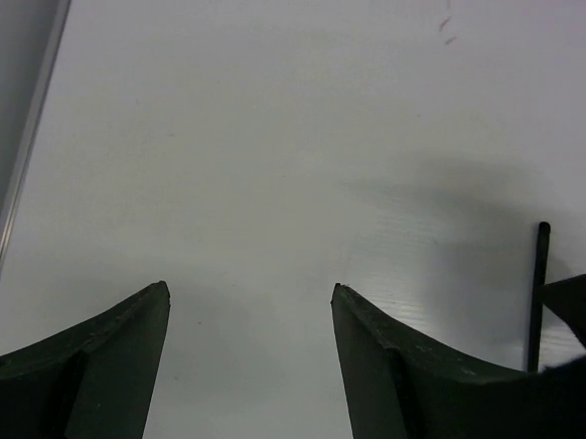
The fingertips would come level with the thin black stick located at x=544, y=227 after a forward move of 0.127 m.
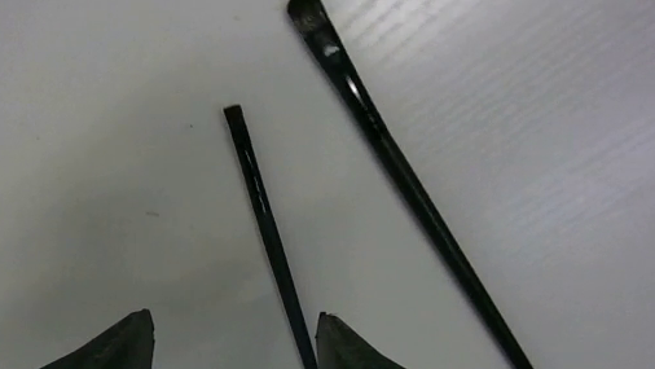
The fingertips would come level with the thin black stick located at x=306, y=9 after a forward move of 0.076 m.
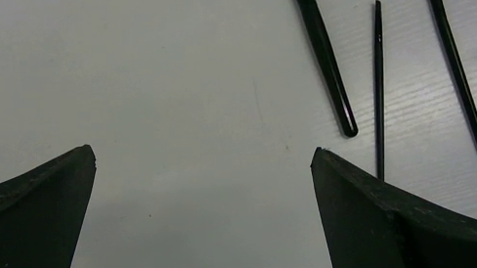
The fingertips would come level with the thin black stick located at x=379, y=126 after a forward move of 0.091 m.
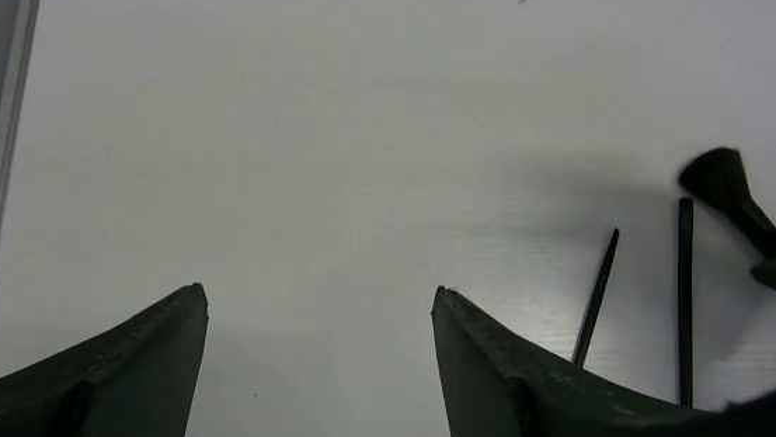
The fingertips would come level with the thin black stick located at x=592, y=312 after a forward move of 0.095 m.
